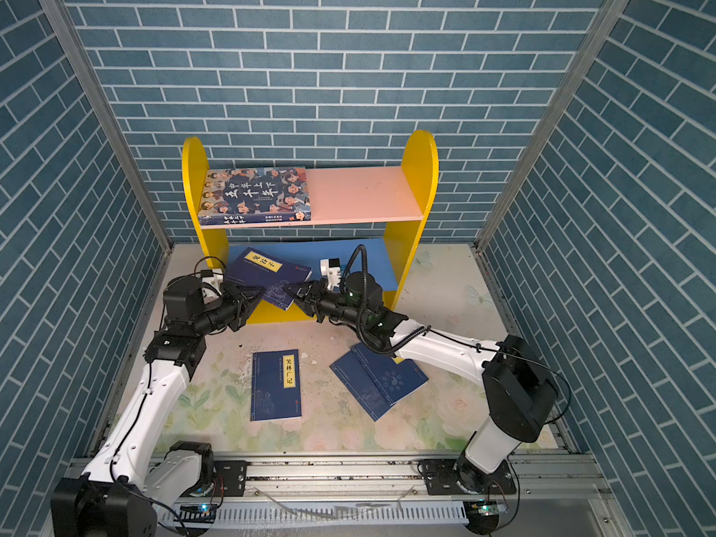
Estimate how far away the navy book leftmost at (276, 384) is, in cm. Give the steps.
Physical span: about 19.0 cm
Opposite edges: (276, 349), (276, 420)
Span in pixels = 420 - 349 = 71 px
Focal length: about 330 px
Distance = focal length * physical span / span in pixels = 330 * 19.0 / 71 = 88.3 cm
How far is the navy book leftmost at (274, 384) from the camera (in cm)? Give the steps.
Physical span: about 13.2 cm
Opposite edges: (250, 384), (299, 384)
Span in pixels = 299 - 250 = 49 px
Distance = focal length * physical span / span in pixels = 330 * 13.2 / 49 = 88.9 cm
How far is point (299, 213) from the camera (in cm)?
70.0
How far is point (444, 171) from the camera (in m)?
1.048
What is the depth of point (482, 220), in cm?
121.3
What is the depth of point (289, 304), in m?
0.740
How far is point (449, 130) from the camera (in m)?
0.949
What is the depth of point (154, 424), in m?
0.466
